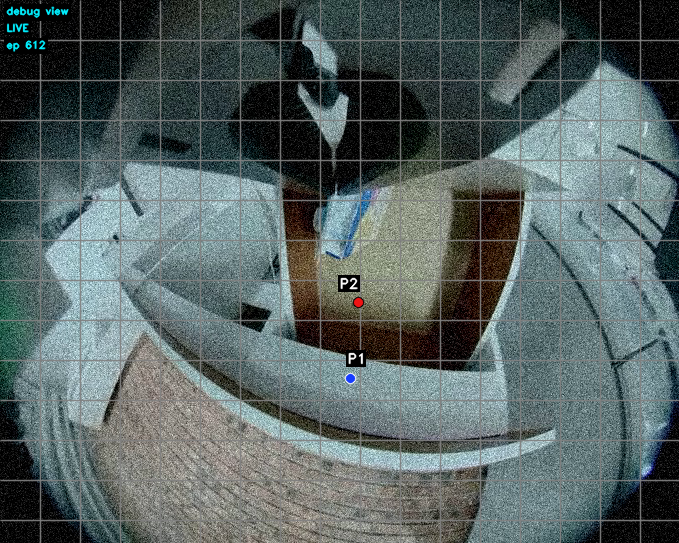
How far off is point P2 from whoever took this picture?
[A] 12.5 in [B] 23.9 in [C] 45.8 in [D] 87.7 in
A

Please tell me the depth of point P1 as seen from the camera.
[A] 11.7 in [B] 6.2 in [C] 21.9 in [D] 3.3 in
B

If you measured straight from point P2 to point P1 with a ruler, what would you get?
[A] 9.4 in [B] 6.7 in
B

